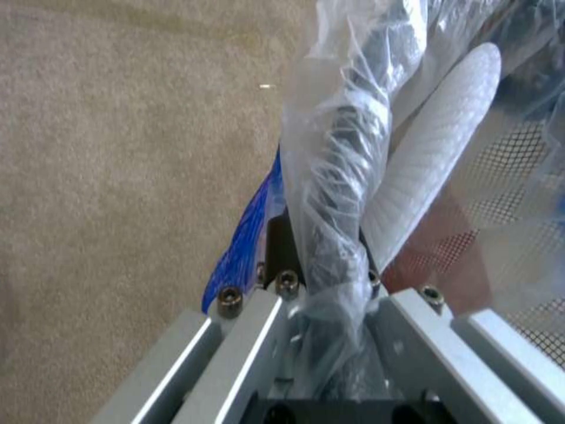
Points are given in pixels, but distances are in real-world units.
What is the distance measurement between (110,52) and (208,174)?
236 millimetres

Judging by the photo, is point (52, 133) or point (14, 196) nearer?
point (14, 196)

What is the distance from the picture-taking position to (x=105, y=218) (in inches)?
15.40

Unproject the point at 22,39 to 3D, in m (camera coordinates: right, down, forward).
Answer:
(-0.396, -0.197, 0.438)

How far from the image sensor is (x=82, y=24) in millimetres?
492

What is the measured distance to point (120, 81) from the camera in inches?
18.88

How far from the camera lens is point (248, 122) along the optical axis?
555mm

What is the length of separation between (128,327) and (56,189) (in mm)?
173

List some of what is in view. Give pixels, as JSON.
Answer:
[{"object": "slipper", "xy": [435, 159]}]

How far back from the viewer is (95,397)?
0.308 meters

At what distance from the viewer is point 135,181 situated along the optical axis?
1.398ft

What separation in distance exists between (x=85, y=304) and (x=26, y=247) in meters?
0.088

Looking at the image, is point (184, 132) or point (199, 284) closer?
point (199, 284)

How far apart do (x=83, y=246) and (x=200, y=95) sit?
27.9 cm

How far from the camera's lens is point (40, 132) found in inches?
15.75

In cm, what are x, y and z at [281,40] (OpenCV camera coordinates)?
(-0.1, -31.2, 70.0)

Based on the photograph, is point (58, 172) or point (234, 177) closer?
point (58, 172)

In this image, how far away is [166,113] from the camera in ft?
1.621
